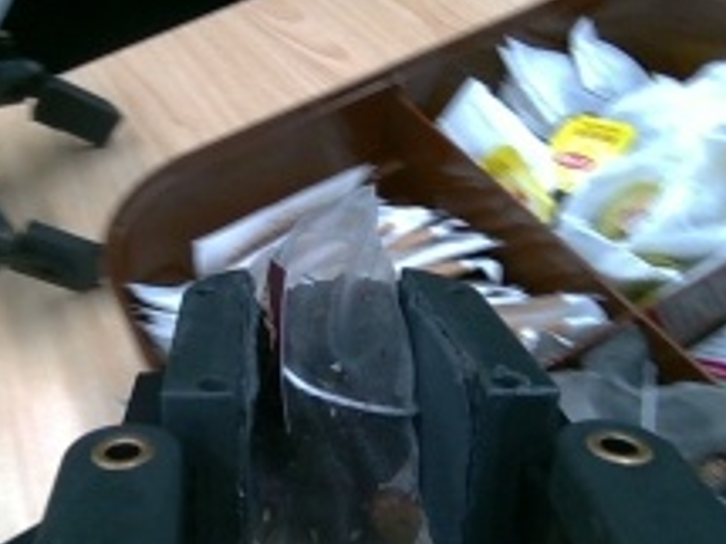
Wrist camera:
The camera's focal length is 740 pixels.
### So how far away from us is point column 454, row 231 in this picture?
About 25.9cm

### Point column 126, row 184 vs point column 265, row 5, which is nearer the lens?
Point column 126, row 184

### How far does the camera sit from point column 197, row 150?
About 25.2cm

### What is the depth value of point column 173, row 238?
About 25.2cm

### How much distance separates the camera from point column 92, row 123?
About 34.6cm

